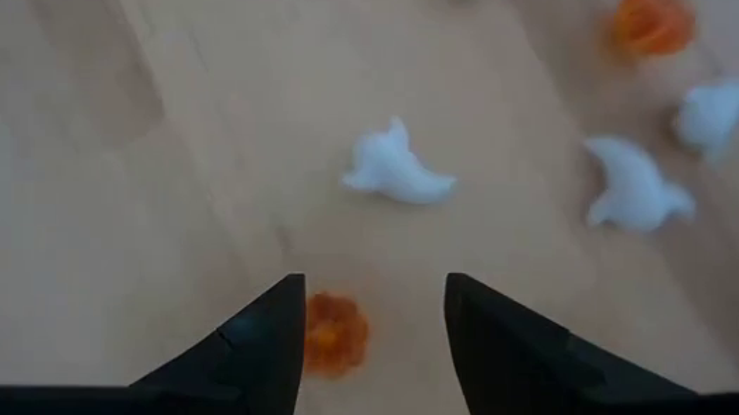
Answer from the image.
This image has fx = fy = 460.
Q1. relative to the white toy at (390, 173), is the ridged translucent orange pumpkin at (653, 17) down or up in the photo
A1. Up.

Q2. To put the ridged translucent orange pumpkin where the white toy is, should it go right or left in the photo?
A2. Left.

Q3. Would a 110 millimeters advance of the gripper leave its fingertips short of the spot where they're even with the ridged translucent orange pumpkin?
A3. No.

